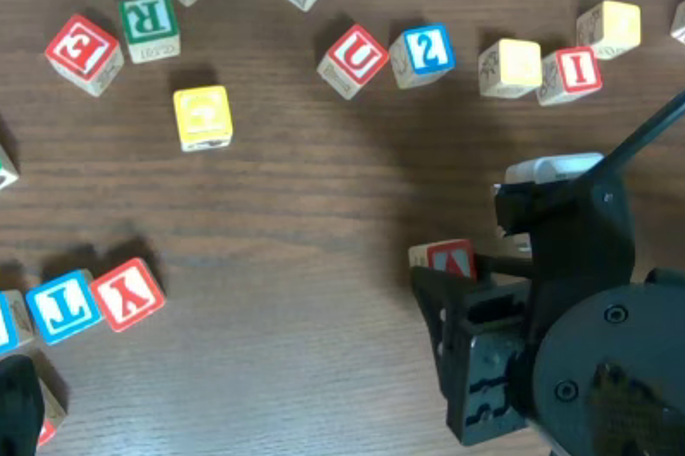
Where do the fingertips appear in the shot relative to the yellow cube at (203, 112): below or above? The fingertips appear below the yellow cube at (203, 112) in the shot.
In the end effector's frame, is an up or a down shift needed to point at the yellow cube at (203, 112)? In the gripper's own frame, the vertical direction toward the yellow cube at (203, 112) is down.
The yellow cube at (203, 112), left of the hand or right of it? Relative to my fingers, the yellow cube at (203, 112) is on my left.
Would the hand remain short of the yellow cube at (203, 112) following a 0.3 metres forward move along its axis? nope
